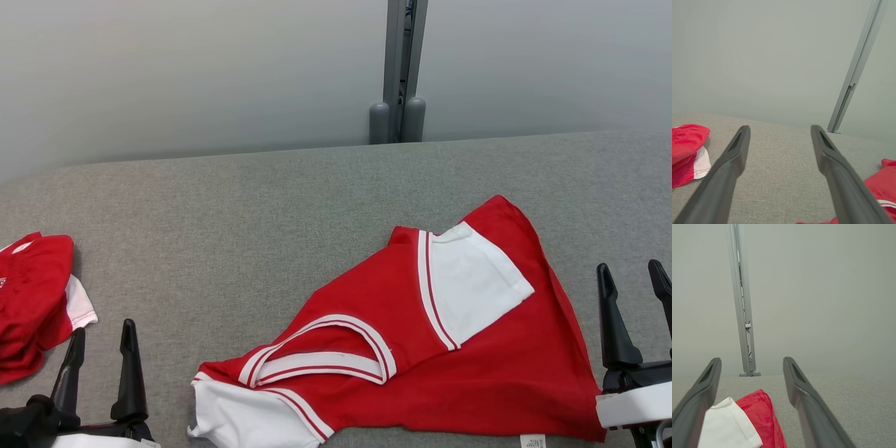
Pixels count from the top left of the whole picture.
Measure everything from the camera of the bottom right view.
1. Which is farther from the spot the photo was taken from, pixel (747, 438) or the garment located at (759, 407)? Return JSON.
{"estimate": "garment located at (759, 407)"}
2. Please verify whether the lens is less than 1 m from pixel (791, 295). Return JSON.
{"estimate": true}
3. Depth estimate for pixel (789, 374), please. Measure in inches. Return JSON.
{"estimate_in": 3.8}
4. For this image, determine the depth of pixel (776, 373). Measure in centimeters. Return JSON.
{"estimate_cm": 77.1}
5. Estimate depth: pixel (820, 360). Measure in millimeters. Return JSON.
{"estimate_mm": 785}
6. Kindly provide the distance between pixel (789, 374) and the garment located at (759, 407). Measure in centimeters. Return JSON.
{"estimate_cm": 25.3}
